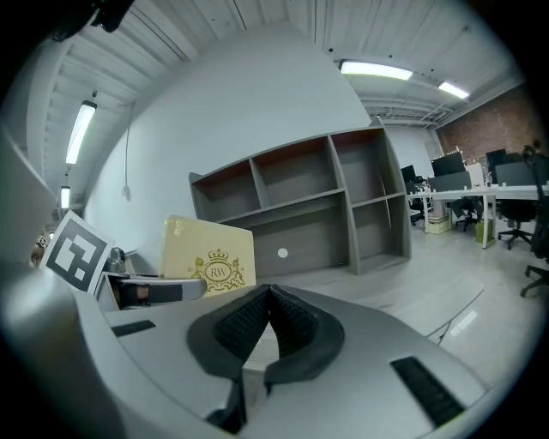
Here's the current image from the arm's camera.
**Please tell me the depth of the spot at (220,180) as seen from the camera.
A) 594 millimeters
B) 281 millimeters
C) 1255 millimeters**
A

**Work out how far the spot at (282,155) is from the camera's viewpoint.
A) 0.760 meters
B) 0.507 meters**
B

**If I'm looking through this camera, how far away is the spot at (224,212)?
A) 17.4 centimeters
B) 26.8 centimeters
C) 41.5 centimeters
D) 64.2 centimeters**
D

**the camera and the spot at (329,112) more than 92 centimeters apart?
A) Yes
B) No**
B

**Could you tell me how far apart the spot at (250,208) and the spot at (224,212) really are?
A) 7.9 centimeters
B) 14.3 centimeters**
B

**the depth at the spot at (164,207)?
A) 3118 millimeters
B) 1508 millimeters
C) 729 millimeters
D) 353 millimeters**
C

